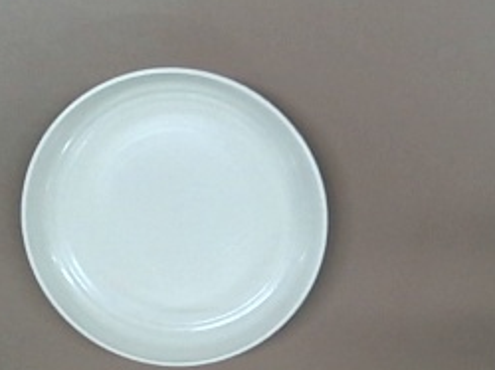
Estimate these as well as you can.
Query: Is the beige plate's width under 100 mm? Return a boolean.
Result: false
